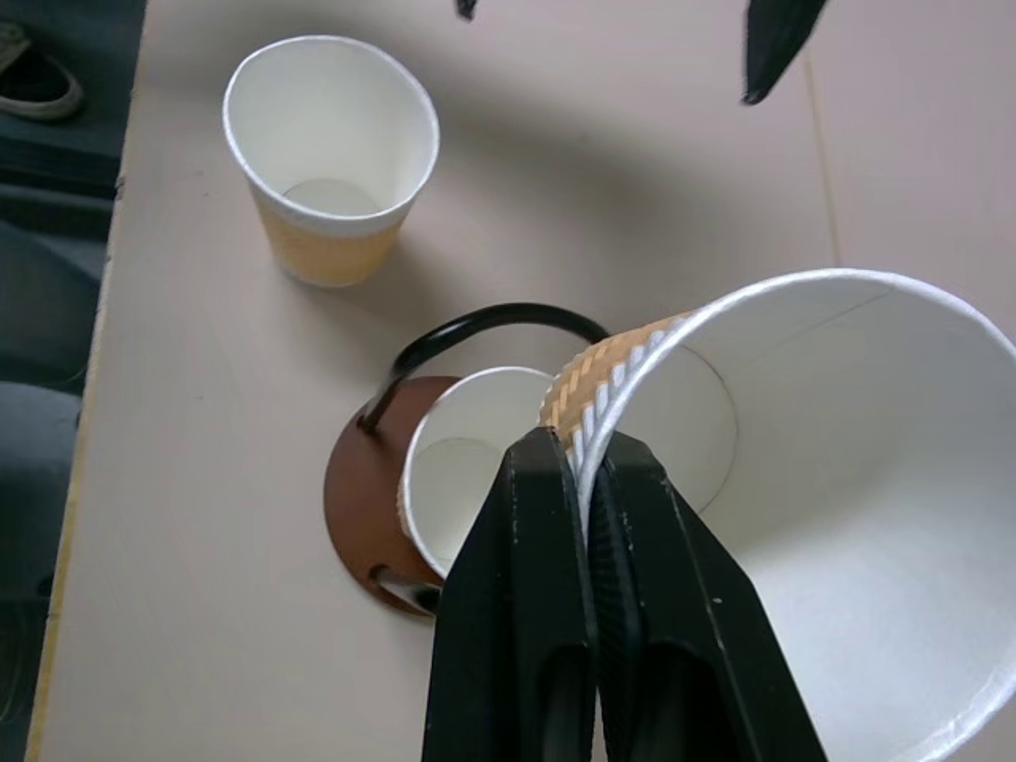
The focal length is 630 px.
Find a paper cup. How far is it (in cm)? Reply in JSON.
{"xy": [329, 123], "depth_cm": 26.4}
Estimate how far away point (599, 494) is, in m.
0.075
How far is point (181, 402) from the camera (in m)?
0.267
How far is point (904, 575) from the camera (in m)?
0.103
